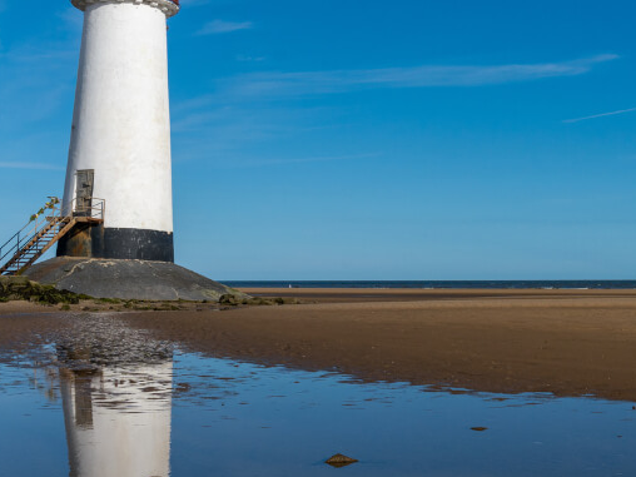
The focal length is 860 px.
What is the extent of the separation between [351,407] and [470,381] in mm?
2938

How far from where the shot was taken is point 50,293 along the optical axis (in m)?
33.2

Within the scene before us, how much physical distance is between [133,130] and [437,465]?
31.4 meters

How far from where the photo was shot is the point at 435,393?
11.7 metres

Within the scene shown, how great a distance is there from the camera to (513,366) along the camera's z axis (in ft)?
46.9

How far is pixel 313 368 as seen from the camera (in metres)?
14.7

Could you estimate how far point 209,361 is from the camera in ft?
51.7

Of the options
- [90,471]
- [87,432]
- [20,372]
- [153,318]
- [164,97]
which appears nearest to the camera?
[90,471]

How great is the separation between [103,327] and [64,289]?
11697 millimetres

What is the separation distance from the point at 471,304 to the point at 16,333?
24.2 meters

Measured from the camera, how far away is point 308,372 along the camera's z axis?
46.7ft

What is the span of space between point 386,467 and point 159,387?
5367mm

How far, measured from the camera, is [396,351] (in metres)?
17.2

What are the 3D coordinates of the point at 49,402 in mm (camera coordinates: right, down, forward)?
(-3214, 1971, 10610)

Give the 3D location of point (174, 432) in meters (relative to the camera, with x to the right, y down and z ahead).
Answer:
(-1.41, 1.93, 8.72)

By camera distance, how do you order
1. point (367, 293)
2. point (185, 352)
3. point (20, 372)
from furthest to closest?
point (367, 293) → point (185, 352) → point (20, 372)

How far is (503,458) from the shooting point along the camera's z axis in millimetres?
7593

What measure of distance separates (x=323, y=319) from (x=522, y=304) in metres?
15.2

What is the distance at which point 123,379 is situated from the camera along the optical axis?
12578 mm

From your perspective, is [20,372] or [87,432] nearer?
[87,432]

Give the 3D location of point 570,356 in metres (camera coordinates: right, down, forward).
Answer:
(4.55, 2.12, 15.41)

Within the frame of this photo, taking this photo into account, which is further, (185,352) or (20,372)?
(185,352)

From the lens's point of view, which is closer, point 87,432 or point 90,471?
point 90,471
